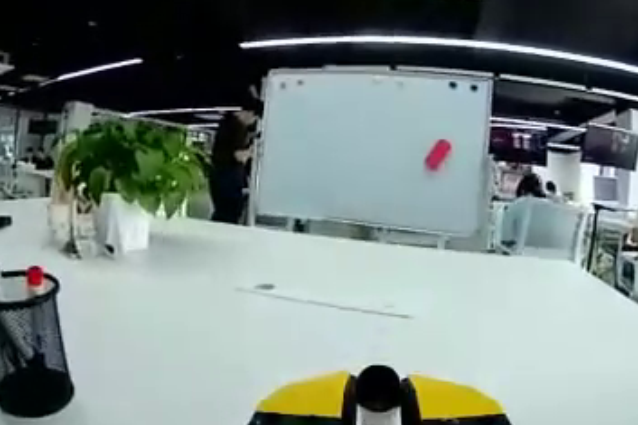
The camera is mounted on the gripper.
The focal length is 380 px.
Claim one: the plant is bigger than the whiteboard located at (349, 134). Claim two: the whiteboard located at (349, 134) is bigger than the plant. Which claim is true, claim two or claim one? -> claim two
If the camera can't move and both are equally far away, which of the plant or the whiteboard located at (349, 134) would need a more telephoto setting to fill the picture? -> the plant
